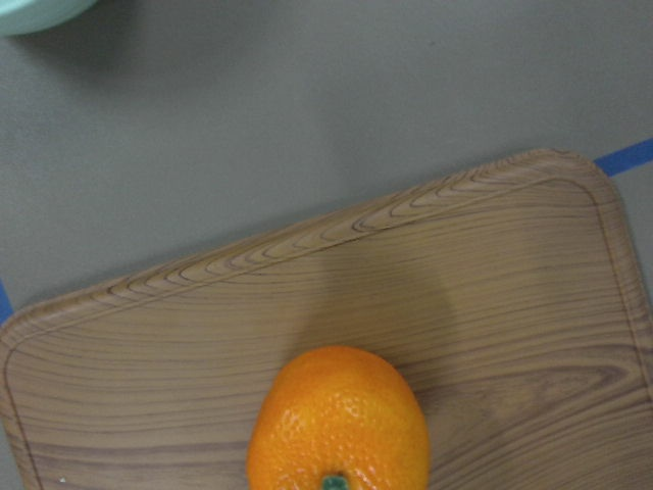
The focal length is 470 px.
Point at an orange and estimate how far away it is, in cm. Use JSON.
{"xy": [341, 424], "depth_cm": 16.7}
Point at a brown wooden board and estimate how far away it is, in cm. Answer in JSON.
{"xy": [488, 278], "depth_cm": 21.3}
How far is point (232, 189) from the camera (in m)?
0.225
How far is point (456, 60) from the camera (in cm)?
21.9
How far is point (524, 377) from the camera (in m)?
0.215
